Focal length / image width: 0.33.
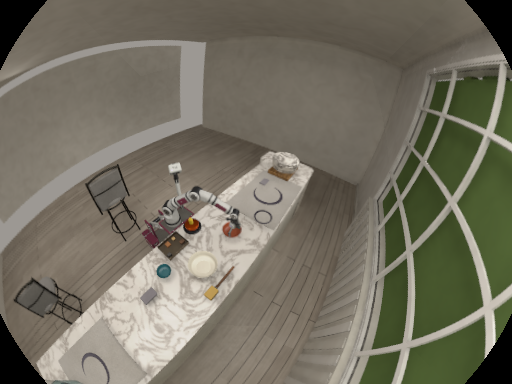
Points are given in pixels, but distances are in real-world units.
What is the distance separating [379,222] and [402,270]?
1.041m

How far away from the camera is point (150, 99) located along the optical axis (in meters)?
5.246

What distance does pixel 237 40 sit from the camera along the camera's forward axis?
145.62 inches

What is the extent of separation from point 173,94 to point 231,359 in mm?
8527

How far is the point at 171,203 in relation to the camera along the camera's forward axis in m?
1.358

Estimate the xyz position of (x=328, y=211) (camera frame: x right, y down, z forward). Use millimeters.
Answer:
(1523, 410, 3355)

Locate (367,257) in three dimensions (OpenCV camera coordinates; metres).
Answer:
(1.211, 0.712, 1.487)

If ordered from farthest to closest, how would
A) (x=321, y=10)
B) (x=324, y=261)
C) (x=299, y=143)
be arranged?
(x=299, y=143), (x=324, y=261), (x=321, y=10)

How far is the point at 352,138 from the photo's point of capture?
3750 millimetres

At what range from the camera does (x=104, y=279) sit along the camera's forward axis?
5.166ft

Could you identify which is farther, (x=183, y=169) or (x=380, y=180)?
(x=183, y=169)

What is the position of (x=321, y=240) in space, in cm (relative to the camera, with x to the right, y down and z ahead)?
(114.5, 84.8, 275.7)

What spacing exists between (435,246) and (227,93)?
6012 mm

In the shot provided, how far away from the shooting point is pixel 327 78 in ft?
10.758

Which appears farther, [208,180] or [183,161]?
[183,161]

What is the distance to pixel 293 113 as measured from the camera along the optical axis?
4.261 meters

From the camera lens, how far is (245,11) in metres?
1.692

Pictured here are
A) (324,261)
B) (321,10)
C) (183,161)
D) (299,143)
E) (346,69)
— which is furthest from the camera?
(299,143)

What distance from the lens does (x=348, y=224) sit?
3.118 m

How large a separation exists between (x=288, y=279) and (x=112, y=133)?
7068 millimetres

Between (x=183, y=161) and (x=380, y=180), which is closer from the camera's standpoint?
(x=380, y=180)

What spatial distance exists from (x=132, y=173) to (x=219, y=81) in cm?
396.5

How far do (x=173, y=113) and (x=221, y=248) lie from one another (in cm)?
746.1
